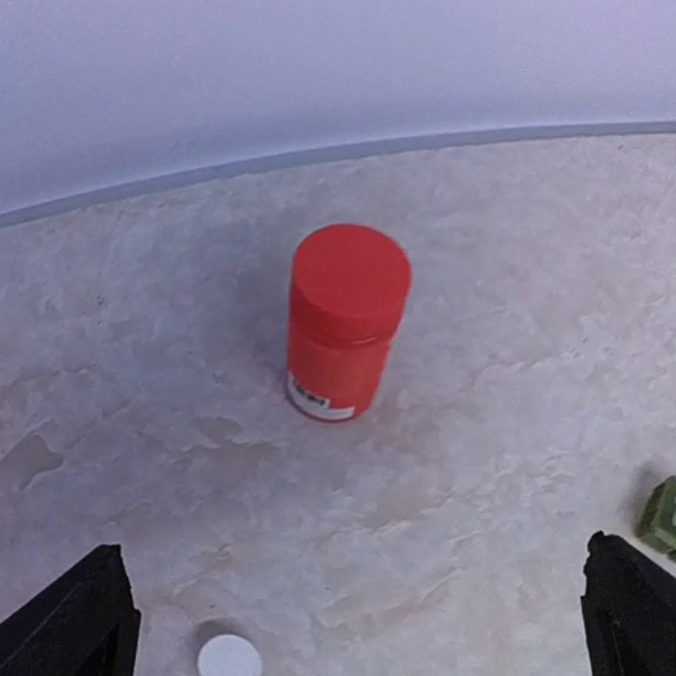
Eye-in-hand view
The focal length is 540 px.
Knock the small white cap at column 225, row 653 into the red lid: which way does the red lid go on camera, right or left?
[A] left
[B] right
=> B
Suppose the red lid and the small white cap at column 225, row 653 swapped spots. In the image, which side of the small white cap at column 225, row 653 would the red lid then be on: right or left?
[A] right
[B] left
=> B
